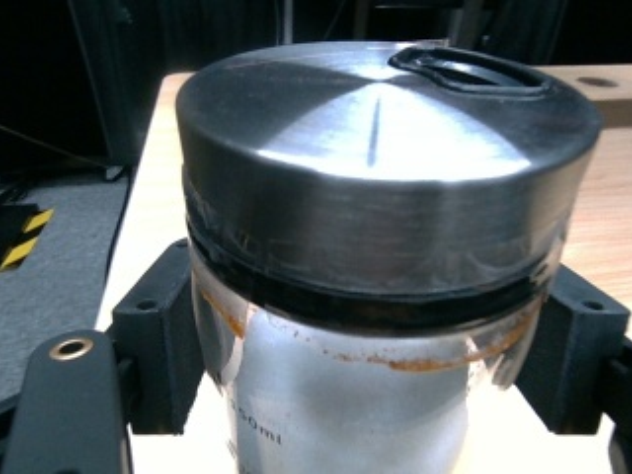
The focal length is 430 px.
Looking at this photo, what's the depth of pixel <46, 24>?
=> Estimated at 102.8 centimeters.
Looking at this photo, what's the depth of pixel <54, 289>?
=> Estimated at 95.4 centimeters.
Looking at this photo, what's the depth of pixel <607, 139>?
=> Estimated at 44.7 centimeters.
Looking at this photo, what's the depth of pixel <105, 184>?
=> Estimated at 135.7 centimeters.
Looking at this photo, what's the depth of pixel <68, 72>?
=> Estimated at 109.9 centimeters.
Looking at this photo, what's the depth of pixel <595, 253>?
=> Estimated at 27.2 centimeters.
